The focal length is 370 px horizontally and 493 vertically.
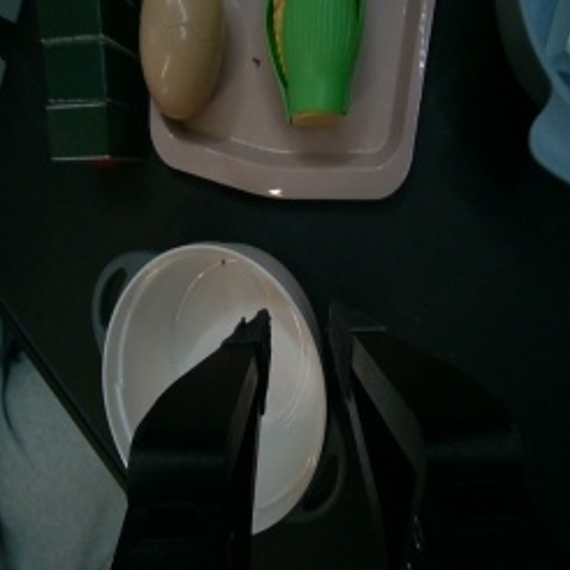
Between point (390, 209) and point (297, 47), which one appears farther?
point (390, 209)

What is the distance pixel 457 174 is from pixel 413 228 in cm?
3.1

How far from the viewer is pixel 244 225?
22.2cm

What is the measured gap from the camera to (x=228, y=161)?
207 millimetres

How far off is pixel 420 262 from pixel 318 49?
101 mm

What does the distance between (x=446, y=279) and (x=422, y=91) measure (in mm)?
77

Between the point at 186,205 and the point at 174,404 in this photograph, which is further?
the point at 186,205

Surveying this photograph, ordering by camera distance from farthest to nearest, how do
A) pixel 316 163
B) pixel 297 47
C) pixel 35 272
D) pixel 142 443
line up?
pixel 35 272 → pixel 316 163 → pixel 297 47 → pixel 142 443

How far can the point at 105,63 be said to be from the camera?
0.19 m

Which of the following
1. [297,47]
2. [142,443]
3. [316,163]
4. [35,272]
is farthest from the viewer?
[35,272]

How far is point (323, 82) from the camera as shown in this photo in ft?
0.55

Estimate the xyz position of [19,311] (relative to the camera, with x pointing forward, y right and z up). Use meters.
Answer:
(0.265, -0.197, -0.015)

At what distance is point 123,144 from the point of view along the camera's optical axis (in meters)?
0.20

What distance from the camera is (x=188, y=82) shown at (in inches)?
7.10

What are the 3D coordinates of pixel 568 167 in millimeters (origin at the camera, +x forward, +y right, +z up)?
(142, 111, 34)

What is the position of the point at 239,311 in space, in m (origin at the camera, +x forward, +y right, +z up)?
(0.224, -0.028, -0.012)

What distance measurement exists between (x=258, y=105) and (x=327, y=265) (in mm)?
80

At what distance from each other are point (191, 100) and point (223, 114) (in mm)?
30

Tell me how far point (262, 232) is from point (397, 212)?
7.8cm

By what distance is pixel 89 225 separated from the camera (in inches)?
9.62

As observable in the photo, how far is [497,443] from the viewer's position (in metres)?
0.07

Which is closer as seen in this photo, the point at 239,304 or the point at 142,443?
the point at 142,443

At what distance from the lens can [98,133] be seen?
0.19 m
